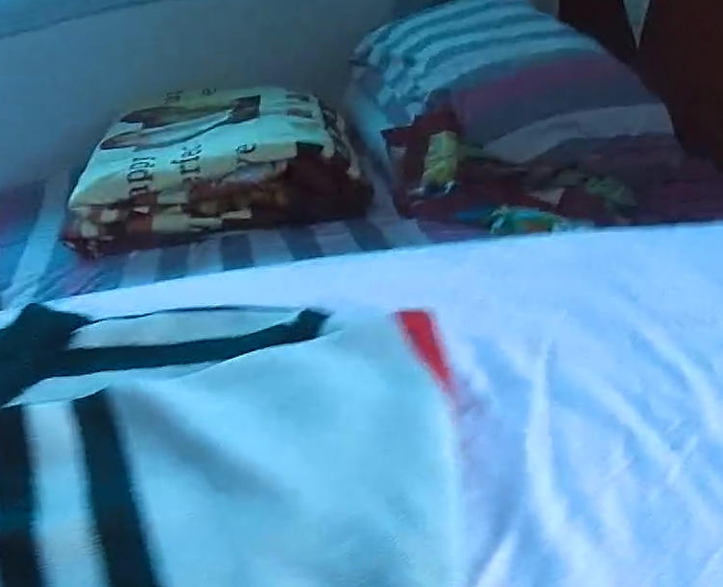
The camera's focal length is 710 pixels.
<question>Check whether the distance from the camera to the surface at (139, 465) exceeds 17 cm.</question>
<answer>yes</answer>
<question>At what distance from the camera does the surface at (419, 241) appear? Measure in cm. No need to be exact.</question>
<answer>Its depth is about 111 cm.</answer>
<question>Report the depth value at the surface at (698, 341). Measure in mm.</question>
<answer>Estimated at 339 mm.</answer>
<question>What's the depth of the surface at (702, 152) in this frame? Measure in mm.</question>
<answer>Looks like 1389 mm.</answer>
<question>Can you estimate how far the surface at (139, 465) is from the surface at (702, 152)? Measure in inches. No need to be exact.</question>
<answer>Somewhere around 57 in.</answer>
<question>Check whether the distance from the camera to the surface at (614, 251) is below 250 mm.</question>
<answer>no</answer>
